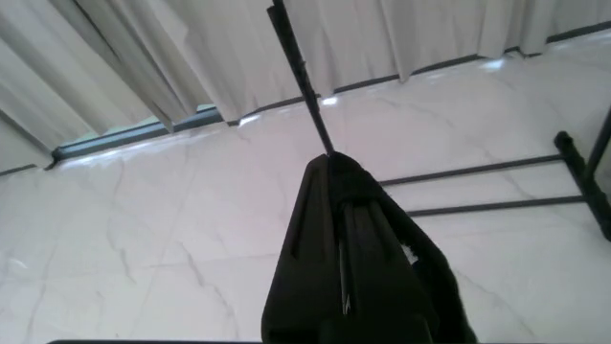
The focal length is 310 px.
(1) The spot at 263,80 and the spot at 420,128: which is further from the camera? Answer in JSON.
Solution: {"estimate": "spot at 263,80"}
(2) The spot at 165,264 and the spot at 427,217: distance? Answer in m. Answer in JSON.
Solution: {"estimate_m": 1.03}
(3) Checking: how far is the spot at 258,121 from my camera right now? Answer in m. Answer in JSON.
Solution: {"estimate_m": 1.72}
